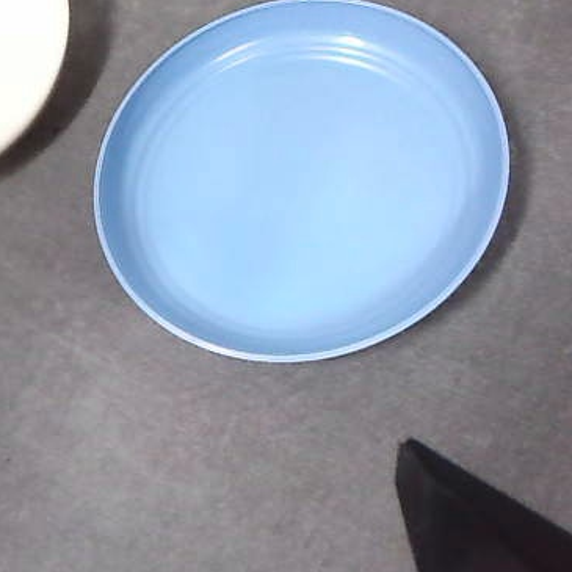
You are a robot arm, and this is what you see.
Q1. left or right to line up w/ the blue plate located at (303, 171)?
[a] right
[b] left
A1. [a]

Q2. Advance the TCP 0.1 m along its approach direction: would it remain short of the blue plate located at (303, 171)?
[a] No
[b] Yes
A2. [b]

